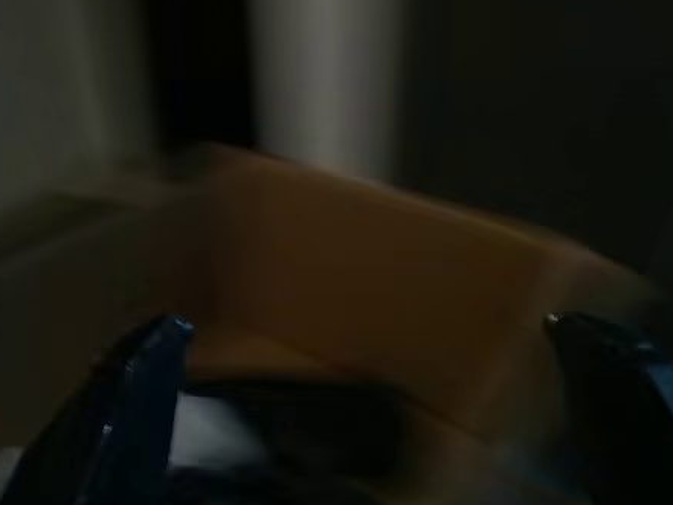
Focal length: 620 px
How far does the surface at x=432, y=205 sit from the surface at x=153, y=336?
They're about 0.380 m apart.
How far from the camera would you say the surface at x=432, y=205 is?
0.456 m, roughly.
Give me the range from the camera to the surface at x=670, y=400.
The surface at x=670, y=400 sits about 0.077 m away.
